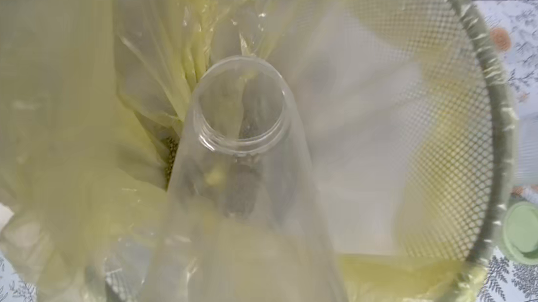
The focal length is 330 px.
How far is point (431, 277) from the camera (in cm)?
17.0
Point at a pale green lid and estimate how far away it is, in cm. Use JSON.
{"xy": [528, 237], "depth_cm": 45.0}
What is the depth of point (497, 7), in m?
0.527
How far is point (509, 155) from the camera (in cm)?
17.0
